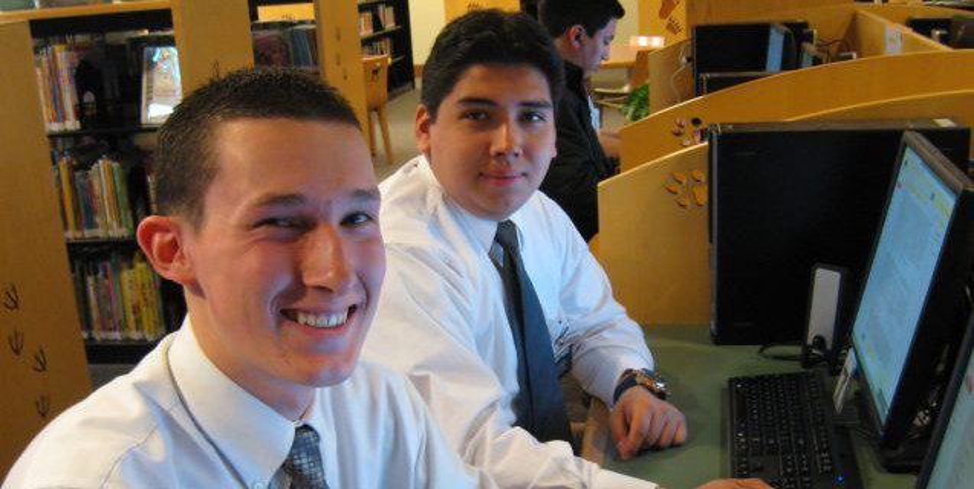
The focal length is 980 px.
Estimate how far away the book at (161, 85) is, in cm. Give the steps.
Edge pixels: (158, 45), (158, 126)
Real span ≈ 31.0 cm
Span in pixels = 126 - 45 = 81 px
Depth = focal length × real span / span in pixels = 980 × 31.0 / 81 = 375.1 cm
